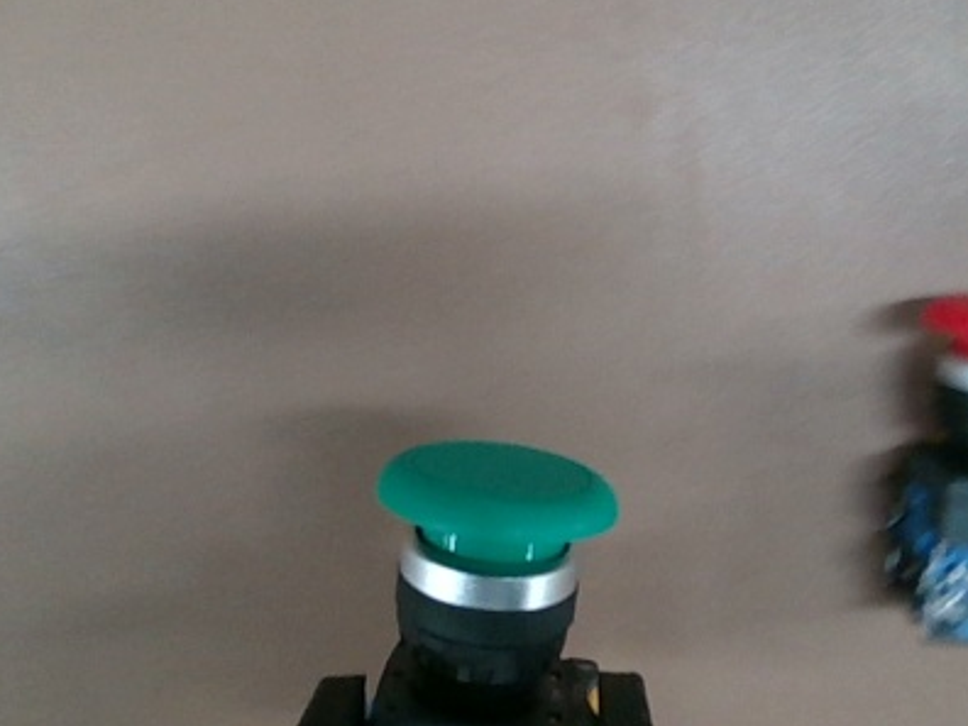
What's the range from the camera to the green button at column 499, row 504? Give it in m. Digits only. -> 0.149
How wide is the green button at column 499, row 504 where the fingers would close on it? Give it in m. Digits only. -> 0.037
